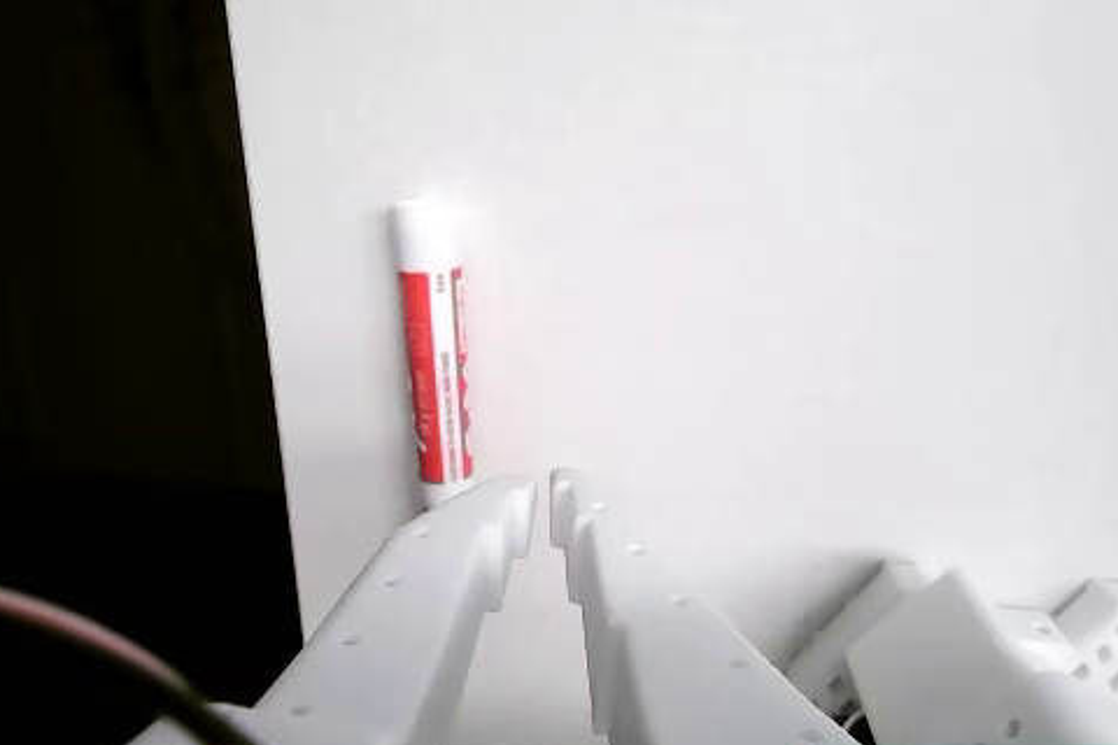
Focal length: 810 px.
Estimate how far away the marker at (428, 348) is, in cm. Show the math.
Physical size ≈ 1.6 cm
Endpoints: (406, 351), (466, 344)
Size in the image = √((466 - 406)² + (351 - 344)²) = 60 px
Distance = focal length × physical size / size in the image = 810 × 1.6 / 60 = 21.6 cm
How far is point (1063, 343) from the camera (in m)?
0.206
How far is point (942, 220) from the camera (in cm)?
20.1
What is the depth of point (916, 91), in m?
0.193
